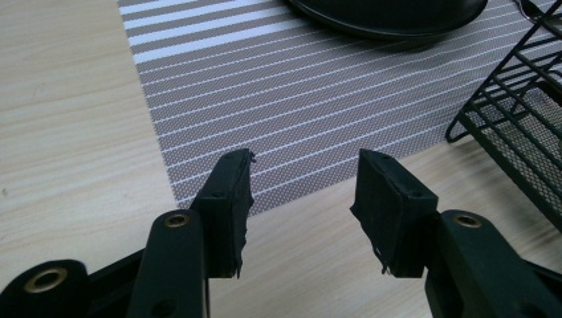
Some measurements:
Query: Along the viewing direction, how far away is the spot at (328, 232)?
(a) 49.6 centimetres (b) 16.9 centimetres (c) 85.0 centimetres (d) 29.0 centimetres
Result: b
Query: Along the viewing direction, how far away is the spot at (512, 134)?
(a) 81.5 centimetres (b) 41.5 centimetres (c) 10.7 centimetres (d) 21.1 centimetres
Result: d
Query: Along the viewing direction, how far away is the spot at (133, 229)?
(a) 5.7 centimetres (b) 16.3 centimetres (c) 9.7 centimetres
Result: b
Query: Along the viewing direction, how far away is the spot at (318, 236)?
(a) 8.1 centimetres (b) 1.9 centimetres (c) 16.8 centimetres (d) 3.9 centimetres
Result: c
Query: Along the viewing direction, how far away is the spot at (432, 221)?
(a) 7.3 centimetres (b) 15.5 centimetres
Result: a
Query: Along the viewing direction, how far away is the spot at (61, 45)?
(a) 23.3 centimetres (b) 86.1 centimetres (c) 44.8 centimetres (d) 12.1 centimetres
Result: a
